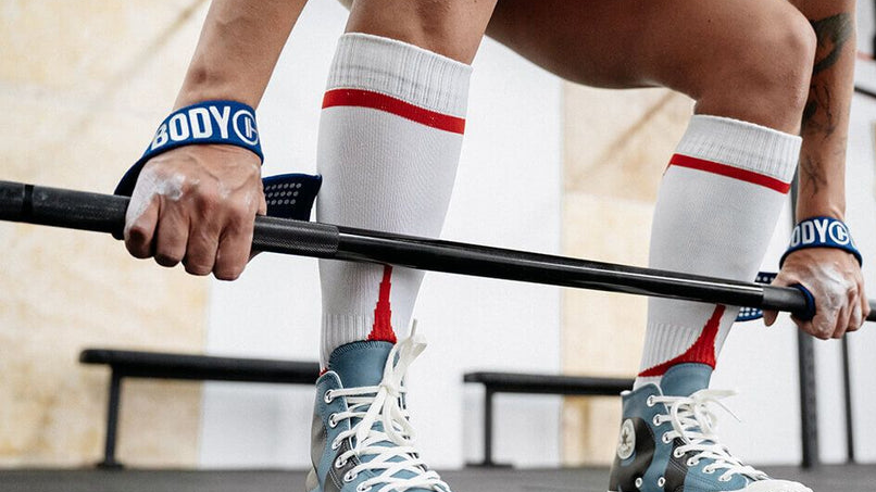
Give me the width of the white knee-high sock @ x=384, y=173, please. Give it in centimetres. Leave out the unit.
11.9
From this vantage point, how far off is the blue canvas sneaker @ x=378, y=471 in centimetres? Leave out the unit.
100.4
